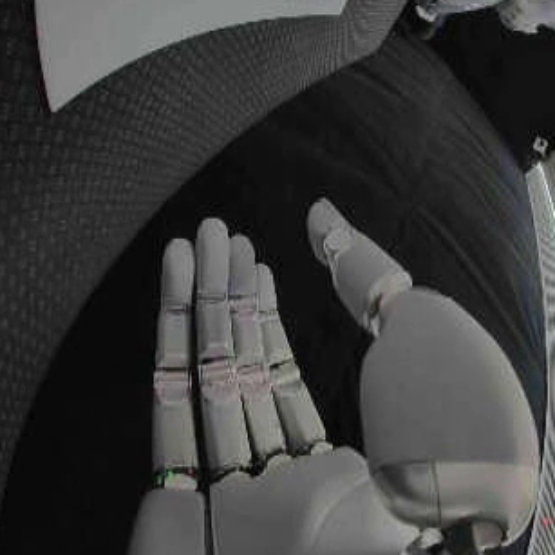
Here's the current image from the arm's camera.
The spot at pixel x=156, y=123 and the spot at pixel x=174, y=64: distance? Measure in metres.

0.038m

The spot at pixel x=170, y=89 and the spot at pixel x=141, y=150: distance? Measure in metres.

0.043m

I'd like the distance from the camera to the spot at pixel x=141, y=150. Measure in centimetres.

17.4cm

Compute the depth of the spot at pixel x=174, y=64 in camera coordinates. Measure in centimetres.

15.1cm

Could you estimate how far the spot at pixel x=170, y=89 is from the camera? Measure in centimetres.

16.2cm

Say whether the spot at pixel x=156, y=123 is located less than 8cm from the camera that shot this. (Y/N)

N

